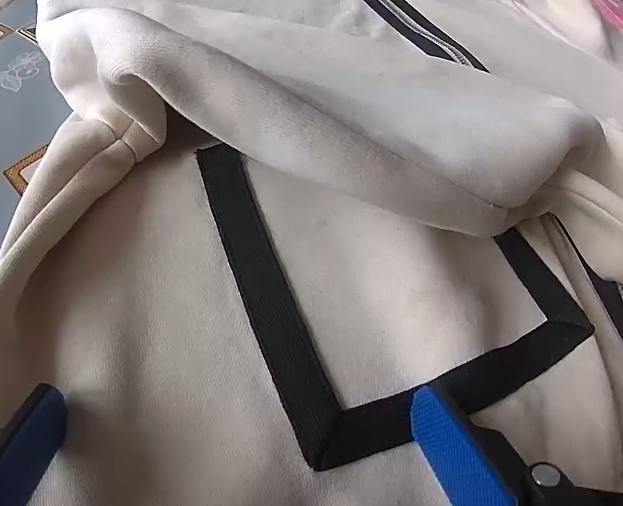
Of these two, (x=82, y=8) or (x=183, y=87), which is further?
(x=82, y=8)

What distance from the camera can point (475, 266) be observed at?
14.9 cm

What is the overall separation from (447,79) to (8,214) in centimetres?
21.0

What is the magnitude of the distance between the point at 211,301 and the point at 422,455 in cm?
7.7

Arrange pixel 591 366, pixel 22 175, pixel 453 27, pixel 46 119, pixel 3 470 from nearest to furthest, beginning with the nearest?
pixel 3 470
pixel 591 366
pixel 22 175
pixel 46 119
pixel 453 27

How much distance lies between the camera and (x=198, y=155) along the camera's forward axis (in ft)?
0.524

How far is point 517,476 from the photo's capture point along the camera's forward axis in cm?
7.0

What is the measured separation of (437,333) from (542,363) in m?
0.042

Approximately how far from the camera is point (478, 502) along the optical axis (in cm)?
7.3

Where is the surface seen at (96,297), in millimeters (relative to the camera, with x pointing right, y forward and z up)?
(-65, 119, -13)

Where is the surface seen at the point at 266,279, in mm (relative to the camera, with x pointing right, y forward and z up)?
(-14, 135, -8)

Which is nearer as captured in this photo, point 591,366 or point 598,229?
point 591,366

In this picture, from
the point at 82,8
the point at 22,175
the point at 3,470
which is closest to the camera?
the point at 3,470

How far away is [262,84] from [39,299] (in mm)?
99

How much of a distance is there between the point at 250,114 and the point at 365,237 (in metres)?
0.057

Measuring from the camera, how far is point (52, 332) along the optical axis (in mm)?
109

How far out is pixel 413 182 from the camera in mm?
135

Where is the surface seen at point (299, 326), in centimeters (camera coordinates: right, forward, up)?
(-0.3, 12.7, -2.2)

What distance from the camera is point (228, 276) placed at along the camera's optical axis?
0.438 feet

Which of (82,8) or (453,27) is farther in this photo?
(453,27)

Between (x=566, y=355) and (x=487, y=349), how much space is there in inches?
1.38

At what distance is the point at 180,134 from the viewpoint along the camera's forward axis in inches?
6.54

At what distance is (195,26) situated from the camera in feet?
0.672
